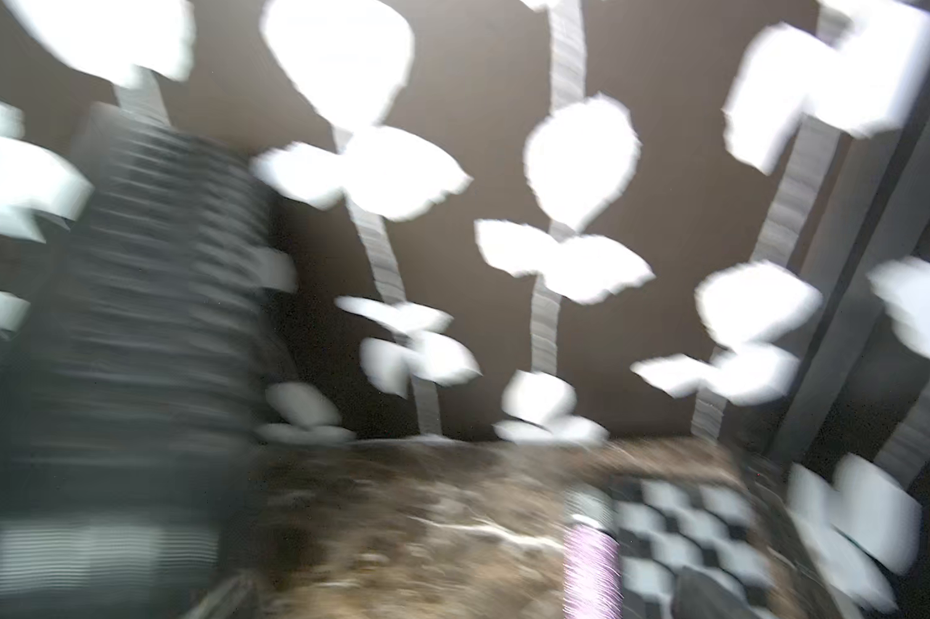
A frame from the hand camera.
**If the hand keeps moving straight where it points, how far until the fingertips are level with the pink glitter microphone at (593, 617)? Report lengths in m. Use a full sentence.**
The fingertips would draw even with the pink glitter microphone at (593, 617) after a forward move of 0.19 m.

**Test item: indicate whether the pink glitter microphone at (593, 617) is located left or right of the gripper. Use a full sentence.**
To center on the pink glitter microphone at (593, 617), the arm must translate right.

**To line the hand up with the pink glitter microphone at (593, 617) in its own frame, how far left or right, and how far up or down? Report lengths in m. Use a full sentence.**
The gripper should go 0.13 m to the right and 0.30 m down.

